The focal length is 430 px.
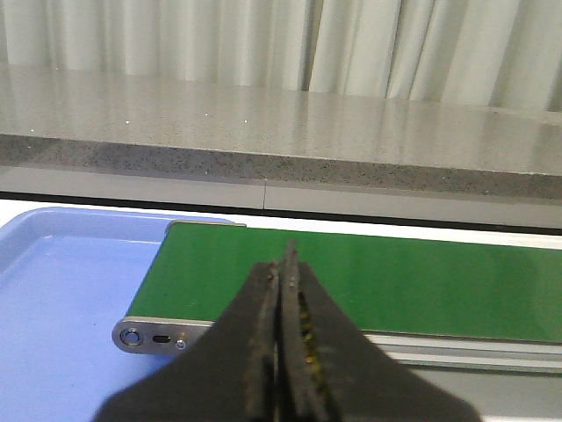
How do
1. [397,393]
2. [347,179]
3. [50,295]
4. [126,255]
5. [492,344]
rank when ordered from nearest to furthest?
1. [397,393]
2. [492,344]
3. [50,295]
4. [126,255]
5. [347,179]

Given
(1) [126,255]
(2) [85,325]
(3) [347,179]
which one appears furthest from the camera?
(3) [347,179]

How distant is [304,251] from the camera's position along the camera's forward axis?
16.02 inches

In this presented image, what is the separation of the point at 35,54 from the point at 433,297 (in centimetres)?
118.1

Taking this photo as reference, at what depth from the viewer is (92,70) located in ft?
3.808

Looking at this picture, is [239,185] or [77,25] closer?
[239,185]

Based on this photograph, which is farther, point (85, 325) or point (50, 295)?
point (50, 295)

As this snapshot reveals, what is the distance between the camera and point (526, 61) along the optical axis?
119.3 cm

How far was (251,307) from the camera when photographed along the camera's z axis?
0.091 m

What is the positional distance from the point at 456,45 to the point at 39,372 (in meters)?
1.198

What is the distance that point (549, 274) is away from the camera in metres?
0.405

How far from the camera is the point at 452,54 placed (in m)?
1.186

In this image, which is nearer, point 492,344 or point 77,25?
point 492,344

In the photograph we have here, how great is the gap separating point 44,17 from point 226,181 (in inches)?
32.62

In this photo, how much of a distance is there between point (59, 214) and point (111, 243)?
6.9 centimetres

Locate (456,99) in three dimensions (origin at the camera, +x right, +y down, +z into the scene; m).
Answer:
(0.488, -0.257, 1.214)

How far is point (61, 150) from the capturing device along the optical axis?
58.6cm

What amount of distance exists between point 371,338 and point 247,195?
13.97 inches

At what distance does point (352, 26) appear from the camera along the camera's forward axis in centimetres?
112.1

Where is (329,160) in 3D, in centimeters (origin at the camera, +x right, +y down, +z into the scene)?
(6.7, -4.3, 59.6)

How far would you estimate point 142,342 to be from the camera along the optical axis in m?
0.299

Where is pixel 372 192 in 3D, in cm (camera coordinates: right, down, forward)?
(13.2, 0.2, 62.5)

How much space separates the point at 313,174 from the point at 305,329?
0.527 meters
